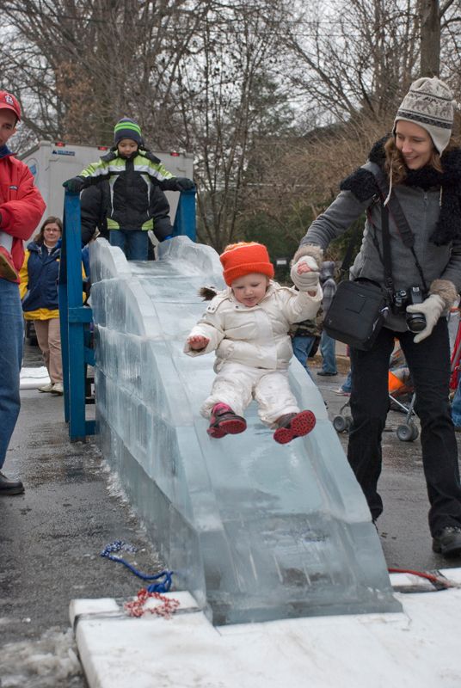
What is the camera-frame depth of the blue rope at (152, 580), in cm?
390.8
